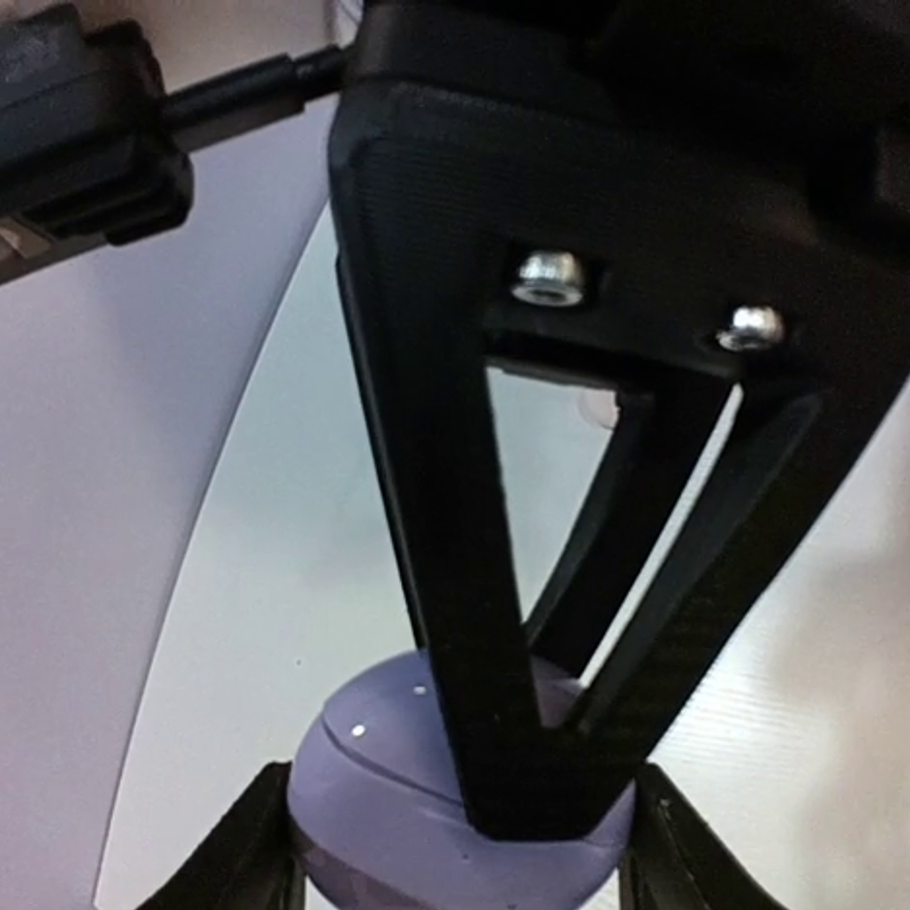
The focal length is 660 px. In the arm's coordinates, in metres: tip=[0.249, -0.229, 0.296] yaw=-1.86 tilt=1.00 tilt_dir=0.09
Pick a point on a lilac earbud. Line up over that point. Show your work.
Lilac earbud: at (389, 845)
Spot straight below the gripper: (460, 799)
Error right in the image ≈ 0.001 m
Error up in the image ≈ -0.006 m
Image right, in the arm's axes = (cos(yaw), sin(yaw)) = (cos(-1.86), sin(-1.86)) = (-0.285, -0.958)
Image up, in the arm's axes = (-sin(yaw), cos(yaw)) = (0.958, -0.285)
Move = error right × image right + error up × image up = 0.001 × (-0.285, -0.958) + (-0.006) × (0.958, -0.285) = (-0.006, 0.001) m
New position = tip + move = (0.249, -0.229) + (-0.006, 0.001) = (0.243, -0.228) m
Length of the move = √((-0.006)² + 0.001²) = 0.006 m
Lined up before moving (within 0.02 m)? 0.006 < 0.02, so yes
